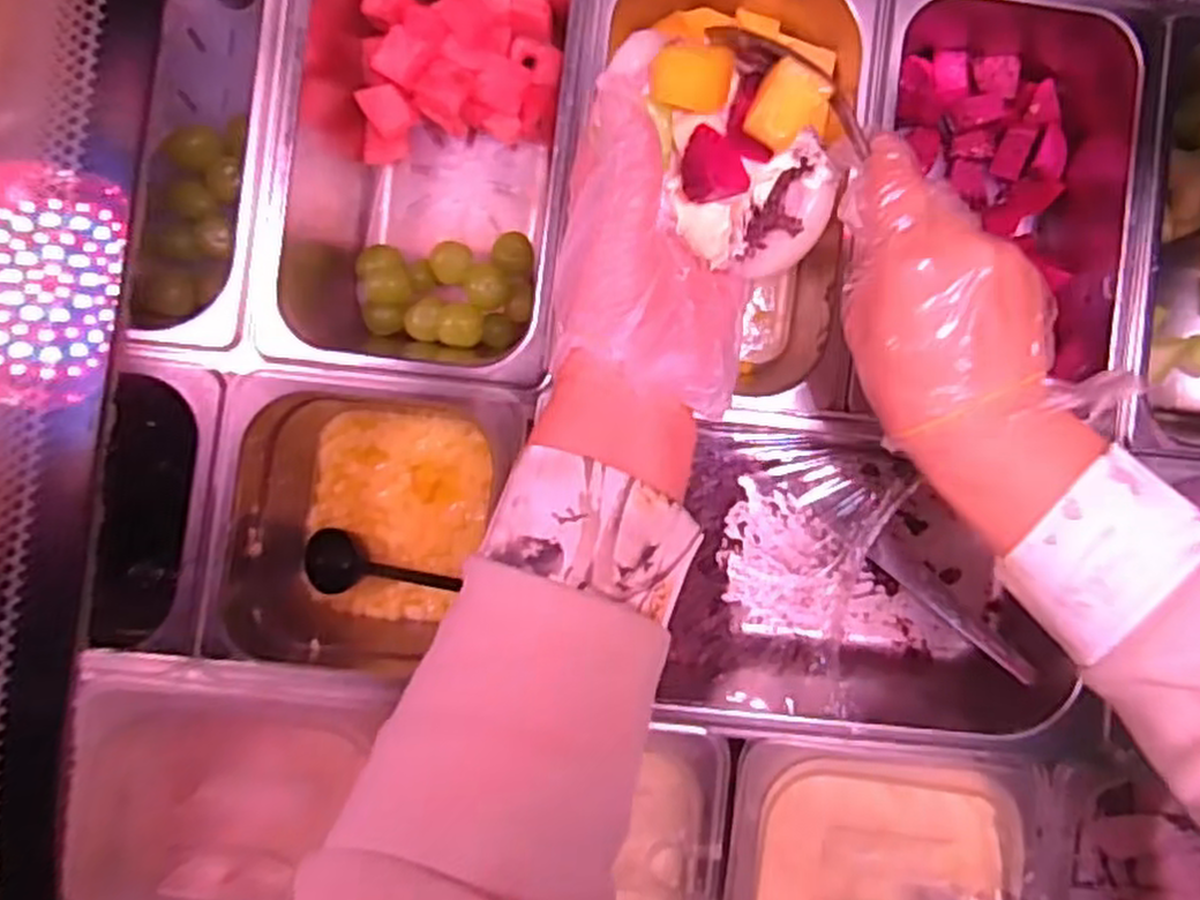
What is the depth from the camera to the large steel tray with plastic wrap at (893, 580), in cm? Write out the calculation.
Edges: (661, 680), (1075, 680)
Actual span parallel to the image plane ≈ 25.5 cm
Span in pixels = 1075 - 661 = 414 px
Focal length ≈ 850 px
Depth = focal length * actual span / span in pixels = 850 * 25.5 / 414 = 52.4 cm
